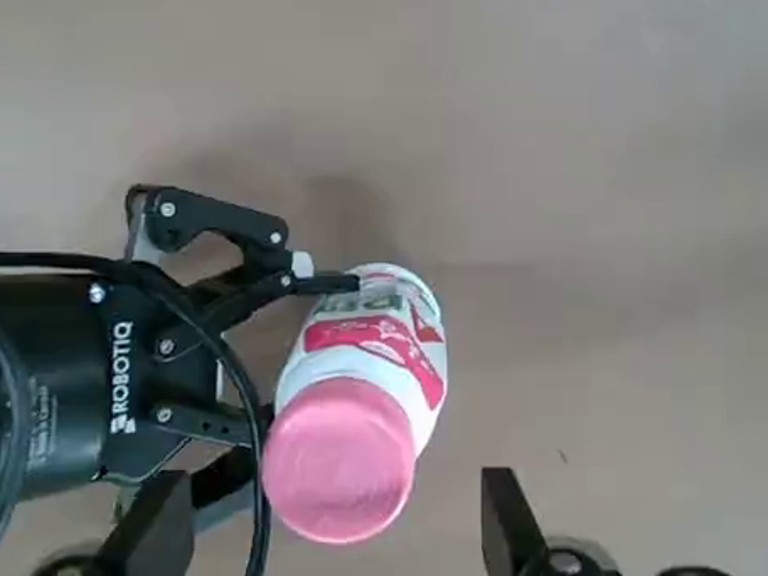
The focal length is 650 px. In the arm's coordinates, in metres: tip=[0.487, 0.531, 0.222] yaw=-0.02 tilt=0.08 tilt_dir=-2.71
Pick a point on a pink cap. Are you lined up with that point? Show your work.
Pink cap: pixel (337, 462)
Going straight down, the gripper lands at: (346, 462)
Error right in the picture ≈ -0.002 m
Error up in the picture ≈ 0.000 m
Picture right, in the arm's axes = (cos(yaw), sin(yaw)) = (cos(-0.02), sin(-0.02)) = (1.000, -0.020)
Picture up, in the arm's axes = (-sin(yaw), cos(yaw)) = (0.020, 1.000)
Move = error right × picture right + error up × picture up = -0.002 × (1.000, -0.020) + 0.000 × (0.020, 1.000) = (-0.002, 0.000) m
Target = tip + move = (0.487, 0.531) + (-0.002, 0.000) = (0.485, 0.531) m
Length of the move = √((-0.002)² + 0.000²) = 0.002 m
Lined up (within 0.02 m)? 0.002 < 0.02, so yes
